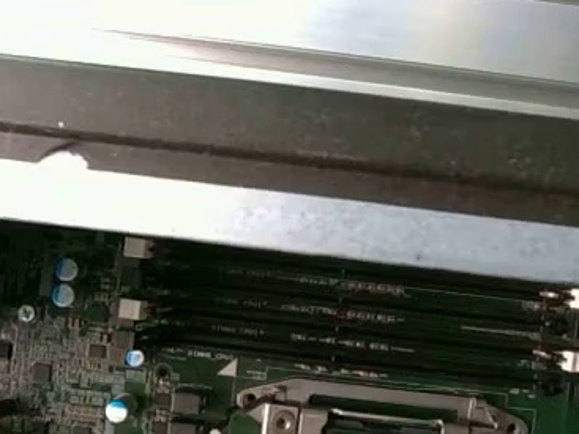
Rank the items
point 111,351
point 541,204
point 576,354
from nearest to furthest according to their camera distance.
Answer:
point 541,204, point 576,354, point 111,351

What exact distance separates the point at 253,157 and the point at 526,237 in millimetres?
32

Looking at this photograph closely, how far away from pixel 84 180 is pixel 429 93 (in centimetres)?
18.2

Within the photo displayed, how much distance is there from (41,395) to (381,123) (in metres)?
0.197

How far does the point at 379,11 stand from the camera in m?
0.237

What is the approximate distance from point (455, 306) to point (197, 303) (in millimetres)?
90

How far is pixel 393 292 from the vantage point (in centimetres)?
21.5

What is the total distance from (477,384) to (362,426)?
4.3cm

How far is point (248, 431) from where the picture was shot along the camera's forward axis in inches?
8.55

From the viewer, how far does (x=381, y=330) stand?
21.4 cm

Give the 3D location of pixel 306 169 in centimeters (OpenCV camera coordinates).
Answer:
(0.2, -0.5, 7.2)

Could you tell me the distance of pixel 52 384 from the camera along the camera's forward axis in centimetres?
22.3

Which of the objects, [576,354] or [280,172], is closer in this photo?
[280,172]

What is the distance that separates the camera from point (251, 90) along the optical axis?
0.233 ft

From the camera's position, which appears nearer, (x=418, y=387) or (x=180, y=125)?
(x=180, y=125)

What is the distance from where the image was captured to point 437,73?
0.234m

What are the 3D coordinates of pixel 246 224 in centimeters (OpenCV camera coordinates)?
(-0.5, 0.1, 7.2)

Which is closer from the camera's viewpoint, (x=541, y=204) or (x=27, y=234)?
(x=541, y=204)

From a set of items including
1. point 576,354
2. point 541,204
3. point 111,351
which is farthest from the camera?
point 111,351

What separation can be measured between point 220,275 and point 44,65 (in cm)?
15.1

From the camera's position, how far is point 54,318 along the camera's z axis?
22.4 cm

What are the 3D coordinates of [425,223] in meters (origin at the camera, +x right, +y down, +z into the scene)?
(0.015, 0.001, 0.070)

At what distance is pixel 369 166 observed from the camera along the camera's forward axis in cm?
7.0
